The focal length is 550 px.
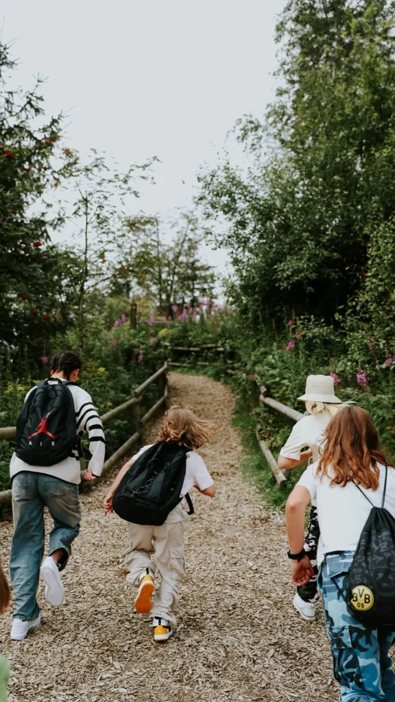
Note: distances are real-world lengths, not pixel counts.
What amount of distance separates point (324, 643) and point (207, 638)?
26.3 inches

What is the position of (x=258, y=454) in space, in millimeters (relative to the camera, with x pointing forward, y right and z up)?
(7492, 840, -1422)

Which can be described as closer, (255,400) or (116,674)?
(116,674)

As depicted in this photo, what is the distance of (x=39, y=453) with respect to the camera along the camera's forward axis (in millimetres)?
3098

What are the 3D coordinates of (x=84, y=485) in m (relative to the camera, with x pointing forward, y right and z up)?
(6.16, -1.27, -1.51)

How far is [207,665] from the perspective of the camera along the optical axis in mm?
2887

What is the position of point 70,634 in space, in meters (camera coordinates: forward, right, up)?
(3.22, -0.75, -1.67)

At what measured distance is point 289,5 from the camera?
51.2 ft

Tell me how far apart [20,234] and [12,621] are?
4.99 meters

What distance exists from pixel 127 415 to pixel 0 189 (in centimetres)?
361

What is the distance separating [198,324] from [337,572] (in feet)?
50.2

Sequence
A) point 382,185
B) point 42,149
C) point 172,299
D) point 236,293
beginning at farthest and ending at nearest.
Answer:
point 172,299 > point 236,293 > point 382,185 > point 42,149

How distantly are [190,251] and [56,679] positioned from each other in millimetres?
24299

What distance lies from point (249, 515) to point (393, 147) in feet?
23.1

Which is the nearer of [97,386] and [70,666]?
[70,666]

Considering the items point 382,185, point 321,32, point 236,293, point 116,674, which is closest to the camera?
point 116,674

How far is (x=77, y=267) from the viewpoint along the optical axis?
8.07 meters

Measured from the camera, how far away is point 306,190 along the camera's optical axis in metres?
9.87

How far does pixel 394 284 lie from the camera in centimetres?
659

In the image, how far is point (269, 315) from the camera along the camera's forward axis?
11.2 m

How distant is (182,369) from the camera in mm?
16453

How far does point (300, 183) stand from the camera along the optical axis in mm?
10219
